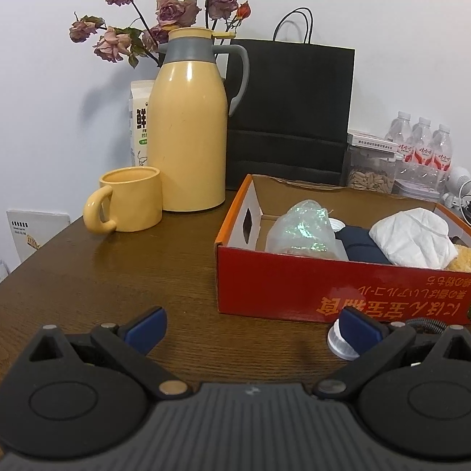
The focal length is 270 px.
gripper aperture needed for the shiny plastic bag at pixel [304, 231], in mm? 49mm
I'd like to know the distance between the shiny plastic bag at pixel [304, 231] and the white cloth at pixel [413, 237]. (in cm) 14.3cm
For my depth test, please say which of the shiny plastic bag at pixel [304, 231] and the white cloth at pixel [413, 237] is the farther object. the white cloth
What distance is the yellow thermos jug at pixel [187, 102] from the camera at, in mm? 362mm
